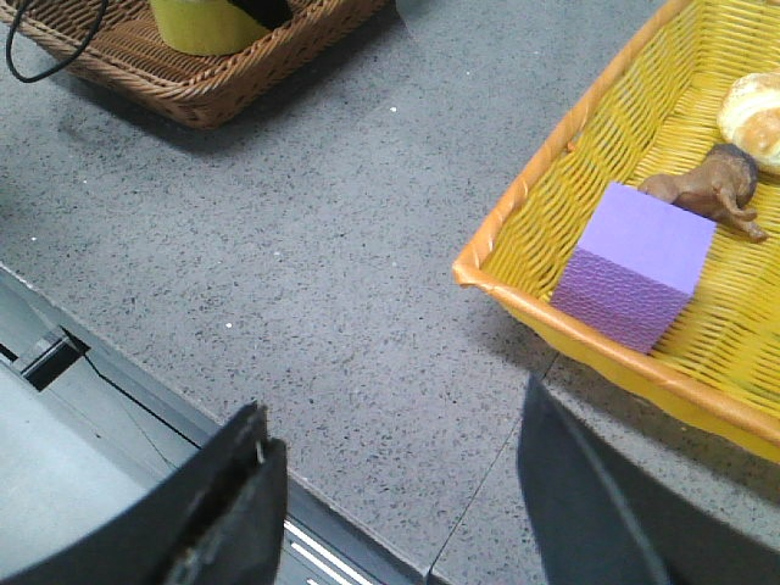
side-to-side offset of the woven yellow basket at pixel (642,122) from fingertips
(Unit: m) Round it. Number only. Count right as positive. +0.19
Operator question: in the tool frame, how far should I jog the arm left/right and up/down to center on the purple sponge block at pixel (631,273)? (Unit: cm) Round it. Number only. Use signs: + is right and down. (+12, +3)
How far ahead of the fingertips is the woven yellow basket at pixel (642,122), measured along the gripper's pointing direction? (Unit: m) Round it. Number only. 0.37
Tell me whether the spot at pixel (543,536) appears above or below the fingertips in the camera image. below
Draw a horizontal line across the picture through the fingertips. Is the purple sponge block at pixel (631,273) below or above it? above
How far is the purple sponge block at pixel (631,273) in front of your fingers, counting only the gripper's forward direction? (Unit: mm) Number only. 187
